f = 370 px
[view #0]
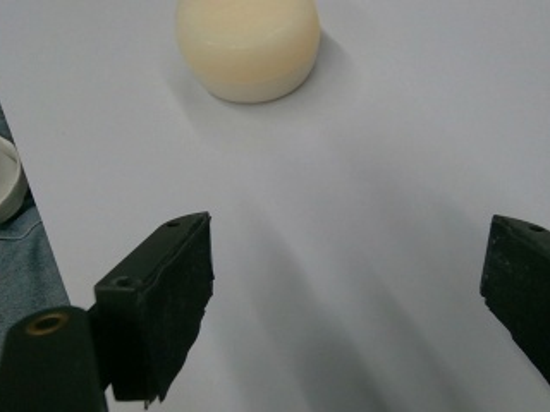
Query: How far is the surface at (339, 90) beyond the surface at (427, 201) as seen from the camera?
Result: 3.3 cm.
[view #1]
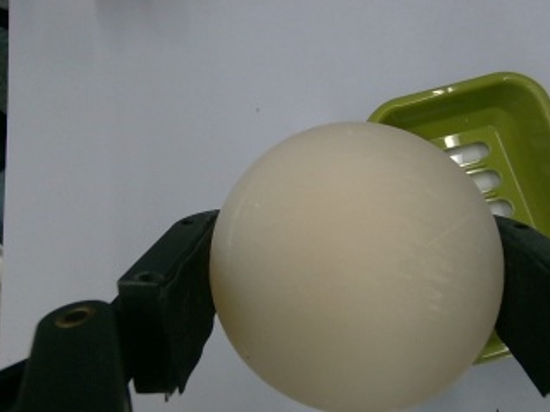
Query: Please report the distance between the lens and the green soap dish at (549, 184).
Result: 17.2 cm.
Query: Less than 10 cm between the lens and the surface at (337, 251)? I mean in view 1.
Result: Yes.
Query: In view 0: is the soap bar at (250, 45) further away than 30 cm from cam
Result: No.
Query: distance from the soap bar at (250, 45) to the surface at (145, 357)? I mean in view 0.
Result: 13.0 cm.
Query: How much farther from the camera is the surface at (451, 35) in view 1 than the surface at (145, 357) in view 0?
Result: 16.1 cm.
